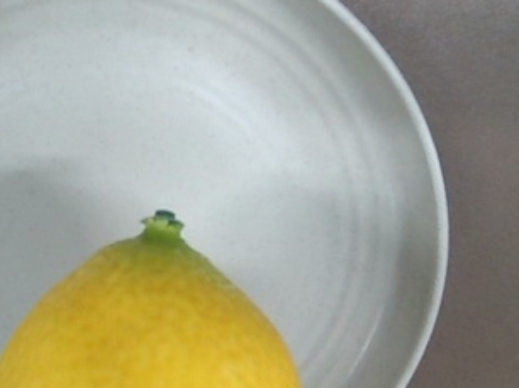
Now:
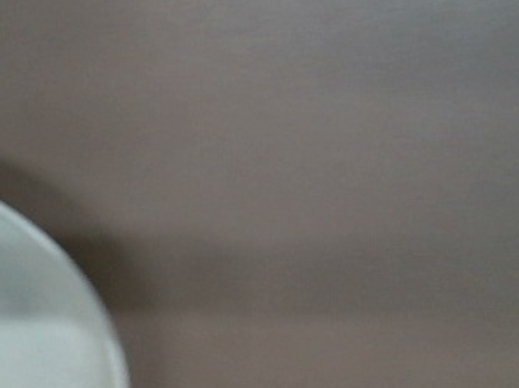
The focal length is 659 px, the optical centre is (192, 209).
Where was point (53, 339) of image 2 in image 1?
[299, 215]
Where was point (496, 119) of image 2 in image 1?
out of view
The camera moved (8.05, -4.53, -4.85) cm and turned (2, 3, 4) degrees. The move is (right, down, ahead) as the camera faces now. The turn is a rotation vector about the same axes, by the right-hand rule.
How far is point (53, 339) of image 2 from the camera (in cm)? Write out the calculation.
In image 1: (299, 215)
Lens distortion: small
With the camera's turn undone = (299, 215) rotated by (-2, -3, -4) degrees = (265, 232)
Disparity in x = 265 − 53 = 212 px
Pixels from centre = 265 − 192 = 73 px
Depth = (focal length × move right − pixels from centre × move ahead) / disparity = (659 × 8.05 − 73 × (-4.85)) / 212 = (5304.95 − (-354.05)) / 212 = 5659 / 212 = 26.7 cm
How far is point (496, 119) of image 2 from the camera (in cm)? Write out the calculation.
In image 1: out of view, so can't triangulate
Depth by eye ≈ 26.5 cm
